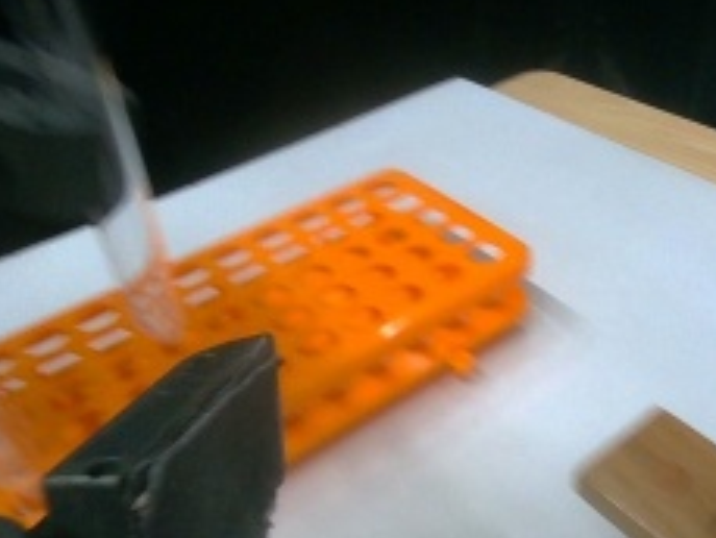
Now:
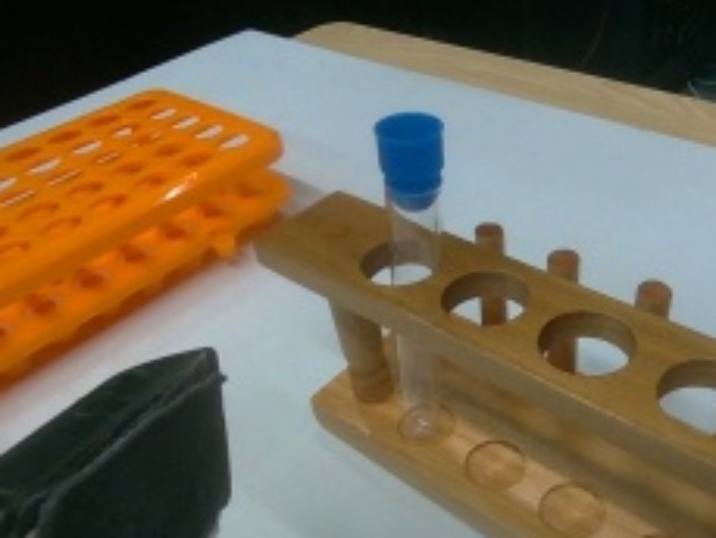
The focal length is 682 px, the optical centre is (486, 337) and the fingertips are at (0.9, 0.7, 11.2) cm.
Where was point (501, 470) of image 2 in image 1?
out of view
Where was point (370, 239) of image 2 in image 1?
[713, 498]
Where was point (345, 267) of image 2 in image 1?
out of view
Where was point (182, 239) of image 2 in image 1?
[422, 353]
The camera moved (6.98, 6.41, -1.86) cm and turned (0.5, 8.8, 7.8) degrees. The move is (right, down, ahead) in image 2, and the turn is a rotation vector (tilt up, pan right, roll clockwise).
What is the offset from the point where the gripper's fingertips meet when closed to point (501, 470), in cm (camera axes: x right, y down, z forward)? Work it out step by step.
Match in image 1: out of view, so can't triangulate
Depth by eye ≈ 21.9 cm
Right of the camera = (x - centre x) × depth / focal length = (501 - 486) × 21.9 / 682 = 0.5 cm
Down from the camera = (y - centre y) × depth / focal length = (470 - 337) × 21.9 / 682 = 4.3 cm
Offset = (right, down, depth) - fingertips = (0.5, 4.3, 21.9) - (0.9, 0.7, 11.2) = (-0.4, 3.6, 10.7) cm
Between the fingers? no
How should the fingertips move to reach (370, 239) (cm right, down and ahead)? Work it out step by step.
Match in image 1: (713, 498)
Lens distortion: small
Without the rotation = (713, 498) rotated by (-0.5, -8.8, -7.8) degrees = (621, 474)
Parallax in x = 621 - 370 = 251 px
Pixels from centre = 621 - 486 = 135 px
Depth = (focal length × move right - pixels from centre × move ahead) / parallax = (682 × 6.98 - 135 × (-1.86)) / 251 = (4760.36 - (-251.1)) / 251 = 5011.46 / 251 = 20.0 cm
Right of the camera = (x - centre x) × depth / focal length = (370 - 486) × 20.0 / 682 = -3.4 cm
Down from the camera = (y - centre y) × depth / focal length = (239 - 337) × 20.0 / 682 = -2.9 cm
Offset = (right, down, depth) - fingertips = (-3.4, -2.9, 20.0) - (0.9, 0.7, 11.2) = (-4.3, -3.6, 8.8) cm
Between the fingers? no
